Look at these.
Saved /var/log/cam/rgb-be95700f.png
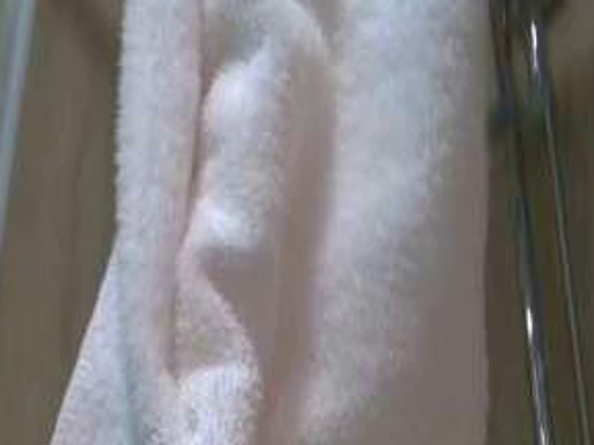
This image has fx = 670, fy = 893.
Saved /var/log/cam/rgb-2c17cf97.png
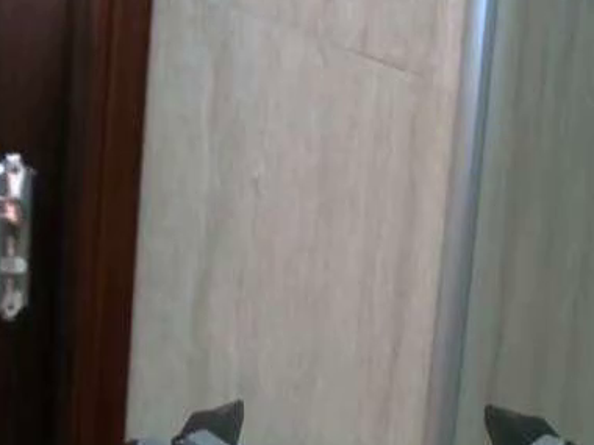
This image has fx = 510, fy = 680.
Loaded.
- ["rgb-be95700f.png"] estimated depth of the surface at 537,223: 109.7 centimeters.
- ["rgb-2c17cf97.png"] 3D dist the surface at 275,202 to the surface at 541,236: 38.1 centimeters.
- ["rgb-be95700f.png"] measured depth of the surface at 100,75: 110.1 centimeters.
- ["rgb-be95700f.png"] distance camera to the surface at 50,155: 99.6 centimeters.
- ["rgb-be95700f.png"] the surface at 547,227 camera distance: 108.1 centimeters.
